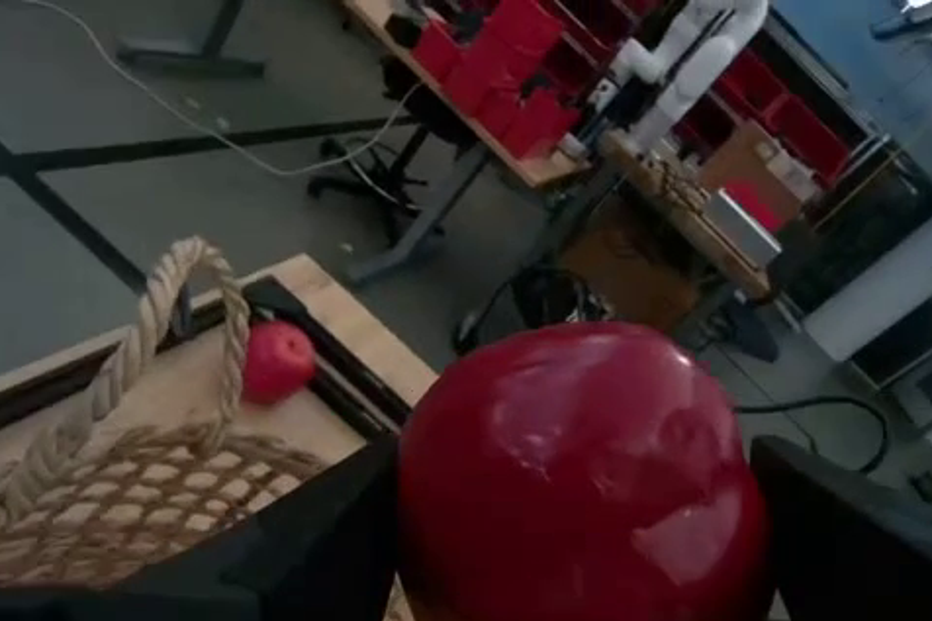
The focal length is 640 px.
> With respect to the red apple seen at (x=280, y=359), does a rightward slide of the gripper in the camera image move it toward it or away from it?
1: toward it
2: away from it
2: away from it
> Which side should I shove the red apple from, left or right, so it slides out of the frame across the closer side edge?
1: left
2: right
2: right
